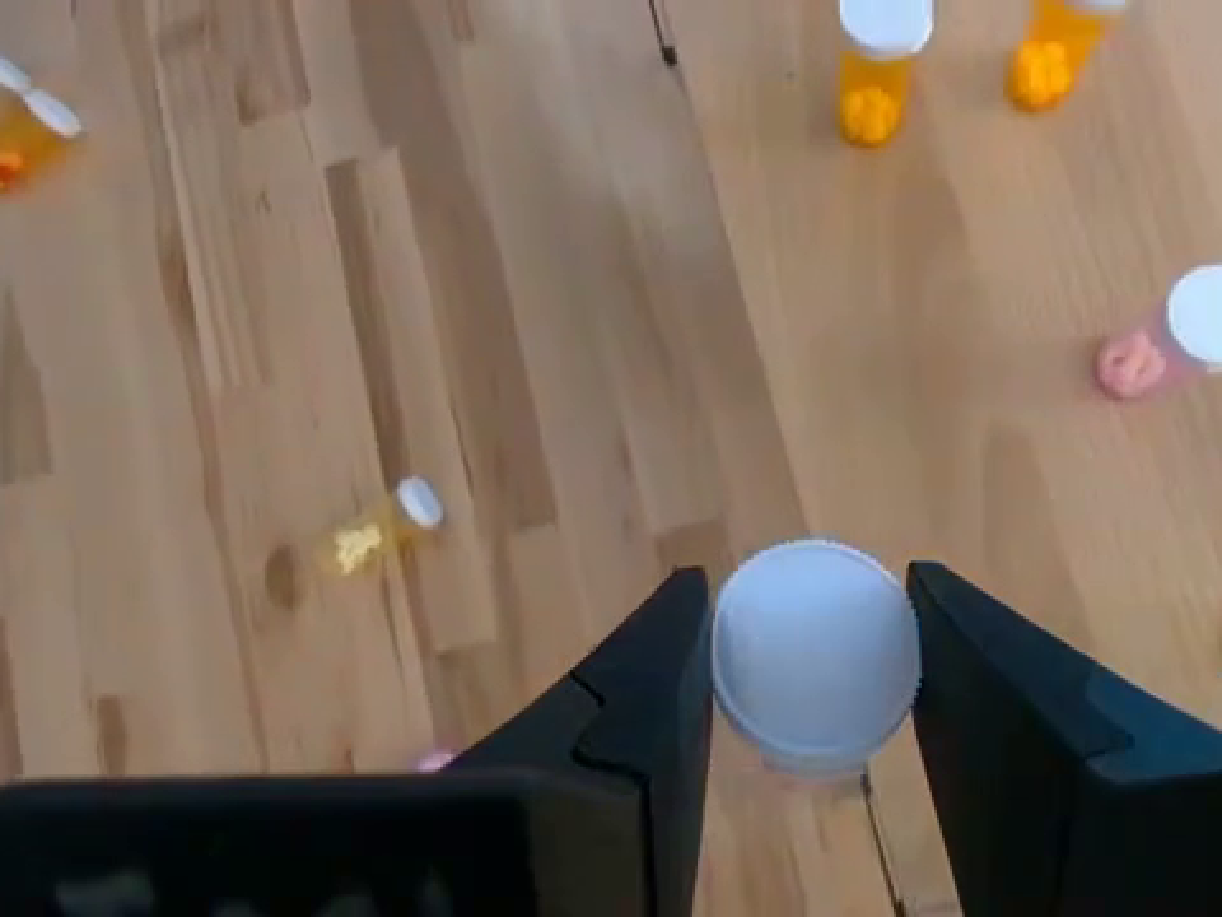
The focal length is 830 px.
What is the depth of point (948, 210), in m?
0.280
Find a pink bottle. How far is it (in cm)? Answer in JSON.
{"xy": [1202, 334], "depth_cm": 21.3}
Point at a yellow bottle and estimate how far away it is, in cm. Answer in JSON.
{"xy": [866, 54], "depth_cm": 23.5}
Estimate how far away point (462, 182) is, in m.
0.455
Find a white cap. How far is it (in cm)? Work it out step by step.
Pixel: (815, 653)
Opposite edges: (815, 541), (815, 775)
Size in pixels = 775 - 541 = 234 px
Actual size ≈ 2.7 cm
Depth = focal length · actual size / size in pixels = 830 · 2.7 / 234 = 9.6 cm
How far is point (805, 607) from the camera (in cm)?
9.6
